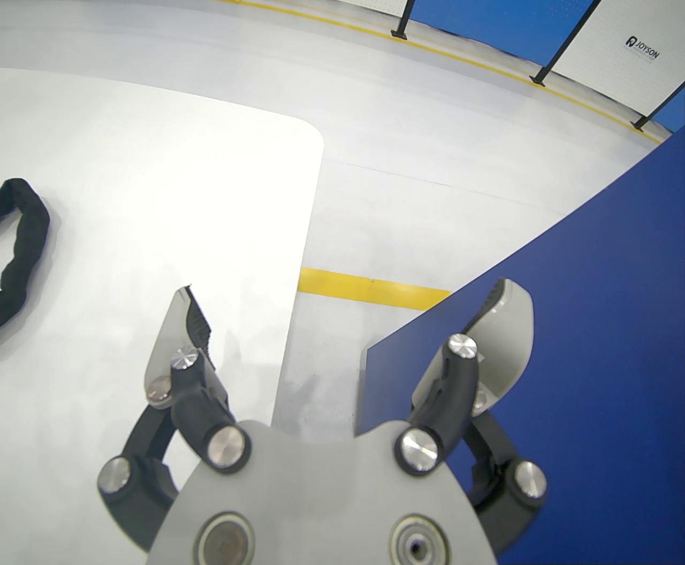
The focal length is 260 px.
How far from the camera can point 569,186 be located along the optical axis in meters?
1.62

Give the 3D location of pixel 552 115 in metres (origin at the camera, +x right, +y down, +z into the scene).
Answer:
(1.807, -1.314, 2.109)

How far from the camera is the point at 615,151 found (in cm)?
211.1

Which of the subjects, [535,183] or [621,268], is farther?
[535,183]

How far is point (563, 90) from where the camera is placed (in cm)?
248.9

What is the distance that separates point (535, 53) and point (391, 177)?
2.33 m

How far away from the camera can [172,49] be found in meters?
1.42

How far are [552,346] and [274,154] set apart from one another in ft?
1.14

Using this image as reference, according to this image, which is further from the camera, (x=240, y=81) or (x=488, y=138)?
(x=488, y=138)

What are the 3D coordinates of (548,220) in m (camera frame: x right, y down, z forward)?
(1.159, -0.264, 1.406)

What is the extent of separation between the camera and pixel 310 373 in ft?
2.50

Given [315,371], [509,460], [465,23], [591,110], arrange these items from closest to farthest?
[509,460] → [315,371] → [465,23] → [591,110]

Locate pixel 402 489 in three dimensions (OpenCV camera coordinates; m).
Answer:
(0.013, 0.049, 0.054)

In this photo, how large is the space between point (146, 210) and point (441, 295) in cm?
98.3

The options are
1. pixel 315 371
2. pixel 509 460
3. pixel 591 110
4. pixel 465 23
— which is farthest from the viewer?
pixel 591 110

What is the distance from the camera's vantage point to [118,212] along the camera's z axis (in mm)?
235

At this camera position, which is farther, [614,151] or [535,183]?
[614,151]

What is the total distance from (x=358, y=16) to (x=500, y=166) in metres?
1.84

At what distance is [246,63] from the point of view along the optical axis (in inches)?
58.74

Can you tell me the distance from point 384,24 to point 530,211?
206.3cm

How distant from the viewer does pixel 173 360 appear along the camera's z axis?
8.0 cm

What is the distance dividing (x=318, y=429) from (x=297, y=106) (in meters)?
1.53

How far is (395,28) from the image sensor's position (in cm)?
215.1
